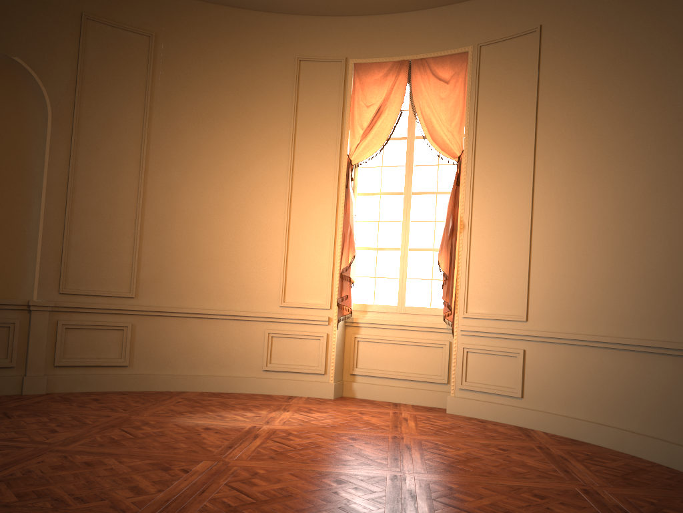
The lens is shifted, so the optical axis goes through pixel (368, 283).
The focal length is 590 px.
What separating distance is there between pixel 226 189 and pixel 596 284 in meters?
3.96

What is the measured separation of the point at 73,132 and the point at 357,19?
3.25 metres

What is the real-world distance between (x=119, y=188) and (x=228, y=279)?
4.76 ft

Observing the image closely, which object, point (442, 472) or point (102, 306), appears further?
point (102, 306)

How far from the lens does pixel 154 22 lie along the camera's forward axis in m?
6.31

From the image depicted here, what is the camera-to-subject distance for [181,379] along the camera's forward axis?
6317 mm

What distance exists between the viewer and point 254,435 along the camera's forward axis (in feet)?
14.5

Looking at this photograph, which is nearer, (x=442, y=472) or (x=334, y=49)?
(x=442, y=472)

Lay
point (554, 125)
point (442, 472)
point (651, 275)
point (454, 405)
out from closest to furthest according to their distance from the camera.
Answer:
point (442, 472), point (651, 275), point (554, 125), point (454, 405)

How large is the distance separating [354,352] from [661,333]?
3.26 metres

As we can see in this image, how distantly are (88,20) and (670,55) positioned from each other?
17.7 feet

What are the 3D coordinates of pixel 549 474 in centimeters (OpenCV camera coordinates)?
(117, 123, 382)

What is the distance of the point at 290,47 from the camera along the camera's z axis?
6670mm

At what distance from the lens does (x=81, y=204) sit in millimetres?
5928

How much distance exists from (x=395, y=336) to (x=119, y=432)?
10.2 feet

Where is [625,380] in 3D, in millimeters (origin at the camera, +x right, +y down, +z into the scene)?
(2027, 760, 4663)

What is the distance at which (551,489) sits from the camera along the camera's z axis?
3.48 meters

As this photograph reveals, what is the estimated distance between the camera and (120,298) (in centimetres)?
612

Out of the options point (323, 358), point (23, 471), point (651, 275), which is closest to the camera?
point (23, 471)

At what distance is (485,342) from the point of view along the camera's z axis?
5.79 meters

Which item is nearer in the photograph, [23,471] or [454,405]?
[23,471]

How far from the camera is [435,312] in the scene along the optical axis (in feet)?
20.8

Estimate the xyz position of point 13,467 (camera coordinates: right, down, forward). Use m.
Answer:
(-1.97, 1.02, 3.27)
